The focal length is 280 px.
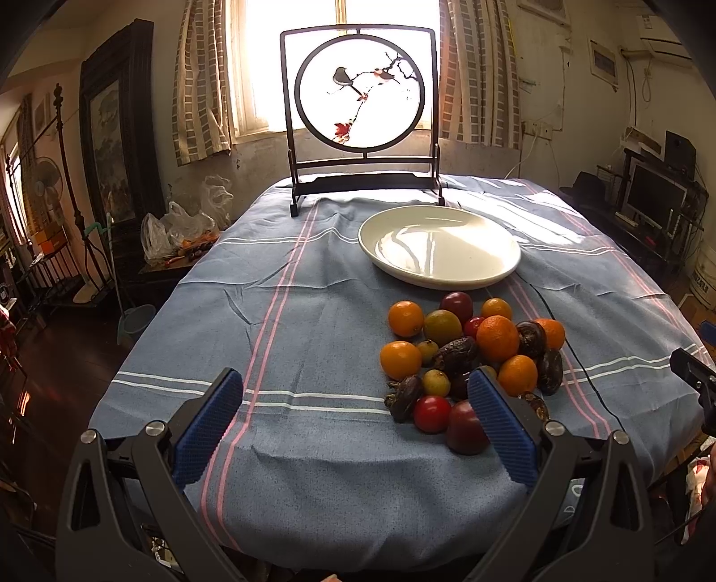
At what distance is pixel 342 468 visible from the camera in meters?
0.165

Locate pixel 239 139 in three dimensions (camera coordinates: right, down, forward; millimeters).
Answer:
(-601, -804, 1175)

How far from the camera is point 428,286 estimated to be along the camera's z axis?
1.084 ft

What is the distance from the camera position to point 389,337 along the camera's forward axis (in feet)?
0.953

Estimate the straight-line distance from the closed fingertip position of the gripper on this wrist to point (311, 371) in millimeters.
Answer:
140

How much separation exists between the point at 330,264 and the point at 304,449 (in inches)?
10.30

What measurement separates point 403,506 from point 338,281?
10.95 inches

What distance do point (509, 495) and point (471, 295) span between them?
0.256 m

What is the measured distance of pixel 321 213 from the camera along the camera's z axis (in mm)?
578

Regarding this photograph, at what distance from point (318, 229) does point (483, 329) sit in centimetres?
36.2

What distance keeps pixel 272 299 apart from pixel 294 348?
0.307 ft

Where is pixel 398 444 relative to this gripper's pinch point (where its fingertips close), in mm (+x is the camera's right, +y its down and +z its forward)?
(33, 81, 57)

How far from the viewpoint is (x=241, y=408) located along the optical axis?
22.2 cm

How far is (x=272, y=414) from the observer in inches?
8.54

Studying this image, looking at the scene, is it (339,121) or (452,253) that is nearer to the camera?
(452,253)

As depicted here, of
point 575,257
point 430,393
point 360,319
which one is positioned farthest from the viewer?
point 575,257

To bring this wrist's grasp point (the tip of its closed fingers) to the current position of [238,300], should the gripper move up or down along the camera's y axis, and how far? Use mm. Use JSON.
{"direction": "up", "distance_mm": 26}

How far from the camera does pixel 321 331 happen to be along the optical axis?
0.301m

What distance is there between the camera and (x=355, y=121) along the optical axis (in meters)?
0.544

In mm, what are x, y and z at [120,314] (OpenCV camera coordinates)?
(-1475, 129, 1262)

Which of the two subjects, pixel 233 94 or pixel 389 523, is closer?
pixel 389 523

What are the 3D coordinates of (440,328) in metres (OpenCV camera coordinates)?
(0.084, 0.034, 0.259)

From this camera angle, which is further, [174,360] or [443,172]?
[443,172]

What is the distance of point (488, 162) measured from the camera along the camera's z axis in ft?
3.811

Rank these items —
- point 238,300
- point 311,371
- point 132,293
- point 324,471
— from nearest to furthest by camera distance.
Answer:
point 324,471 → point 311,371 → point 238,300 → point 132,293

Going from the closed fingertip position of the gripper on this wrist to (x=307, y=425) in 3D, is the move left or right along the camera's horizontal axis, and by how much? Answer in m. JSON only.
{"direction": "left", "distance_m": 0.039}

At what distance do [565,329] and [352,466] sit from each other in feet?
0.962
